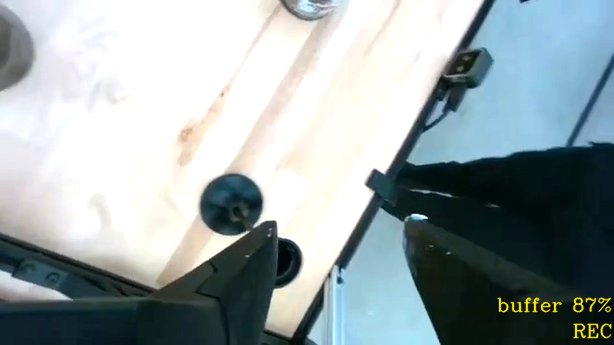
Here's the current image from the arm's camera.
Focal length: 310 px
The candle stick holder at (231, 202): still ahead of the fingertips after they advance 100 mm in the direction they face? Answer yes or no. Yes
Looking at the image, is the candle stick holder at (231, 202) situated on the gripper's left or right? Left
